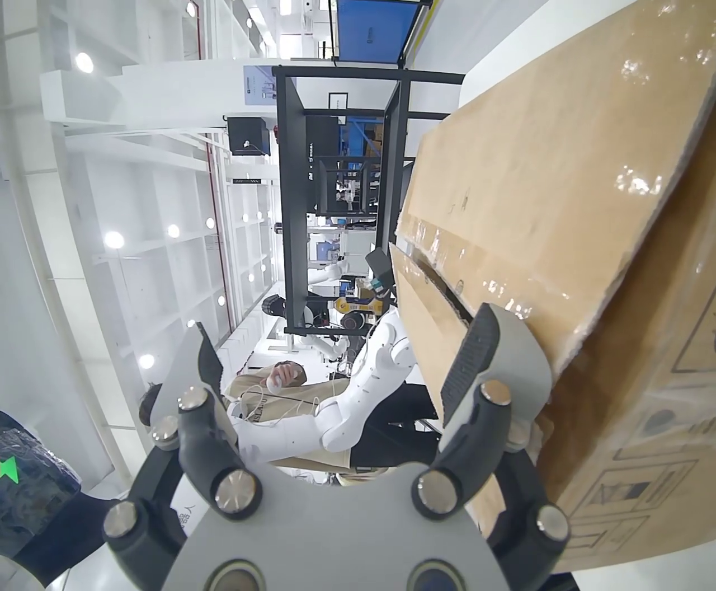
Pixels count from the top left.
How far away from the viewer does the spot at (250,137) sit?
Roughly 329.6 centimetres from the viewpoint.
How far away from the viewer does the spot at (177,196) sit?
Roughly 456.4 centimetres from the viewpoint.
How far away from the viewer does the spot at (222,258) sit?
Roughly 532.3 centimetres from the viewpoint.
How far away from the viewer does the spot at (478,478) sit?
Roughly 6.2 centimetres from the viewpoint.
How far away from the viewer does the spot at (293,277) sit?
Roughly 88.0 centimetres from the viewpoint.
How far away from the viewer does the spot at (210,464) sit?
Roughly 6.4 centimetres from the viewpoint.
